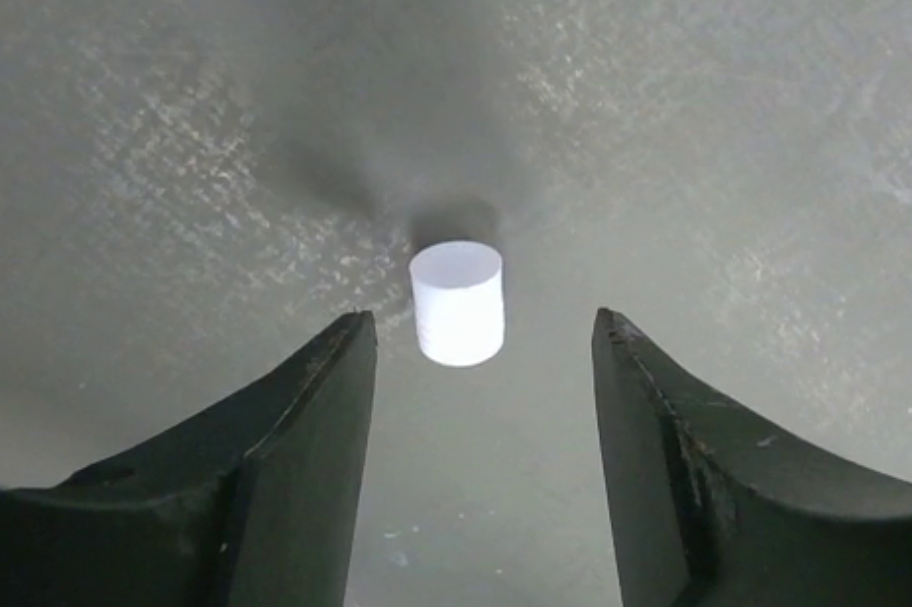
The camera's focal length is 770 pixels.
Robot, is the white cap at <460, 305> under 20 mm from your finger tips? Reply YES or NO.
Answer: YES.
